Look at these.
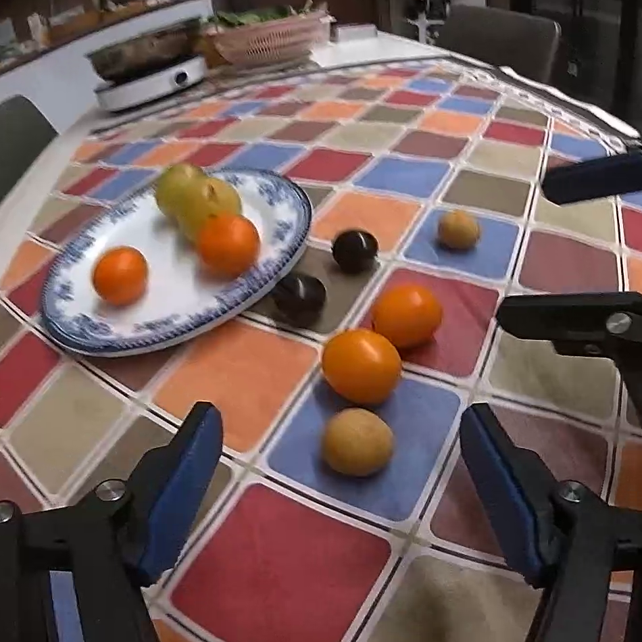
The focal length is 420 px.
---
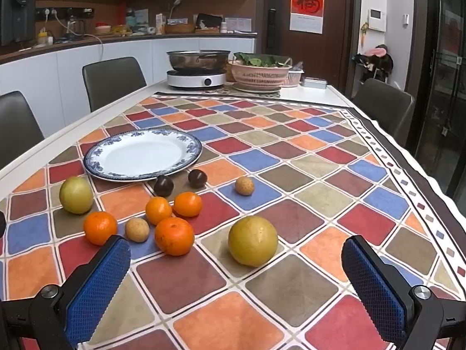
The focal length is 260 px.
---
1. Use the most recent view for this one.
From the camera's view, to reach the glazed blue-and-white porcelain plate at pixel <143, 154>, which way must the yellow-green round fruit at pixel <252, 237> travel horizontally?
left
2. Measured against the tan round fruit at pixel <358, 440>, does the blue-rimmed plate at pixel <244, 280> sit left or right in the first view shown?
left
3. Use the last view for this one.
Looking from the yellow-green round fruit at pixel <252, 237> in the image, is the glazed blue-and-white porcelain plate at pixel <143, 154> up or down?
up
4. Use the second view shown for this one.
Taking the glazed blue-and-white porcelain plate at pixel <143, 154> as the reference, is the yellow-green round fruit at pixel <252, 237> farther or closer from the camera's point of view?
closer
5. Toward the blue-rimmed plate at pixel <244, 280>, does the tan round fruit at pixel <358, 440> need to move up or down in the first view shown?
up
